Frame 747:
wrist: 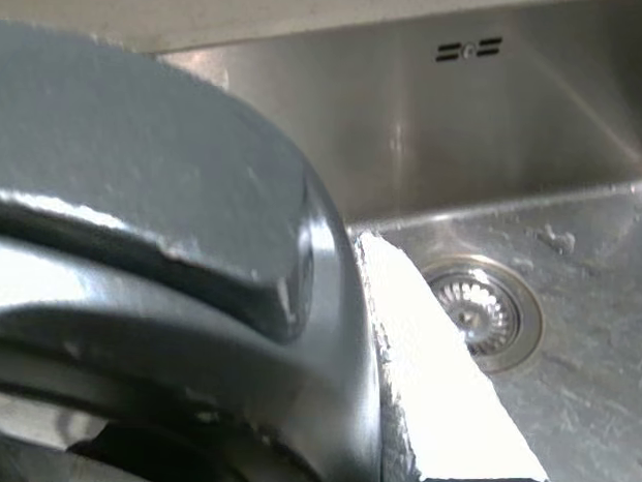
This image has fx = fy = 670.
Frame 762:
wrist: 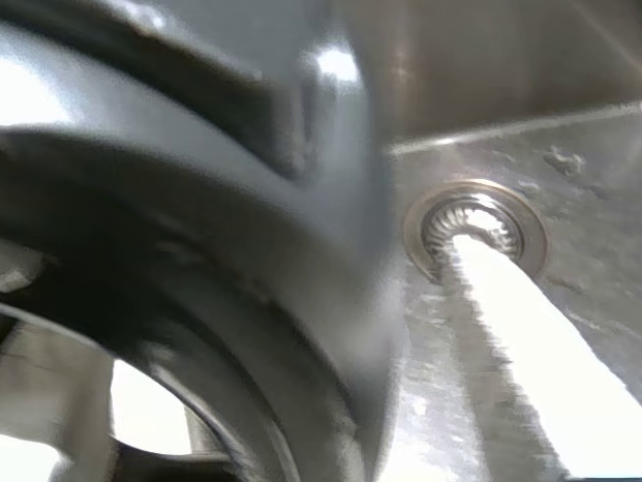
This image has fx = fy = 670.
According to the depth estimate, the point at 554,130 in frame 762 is 66.2 centimeters from the camera.
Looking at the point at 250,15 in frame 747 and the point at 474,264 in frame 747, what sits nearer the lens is the point at 250,15 in frame 747.
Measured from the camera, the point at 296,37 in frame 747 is 47.6 centimeters away.
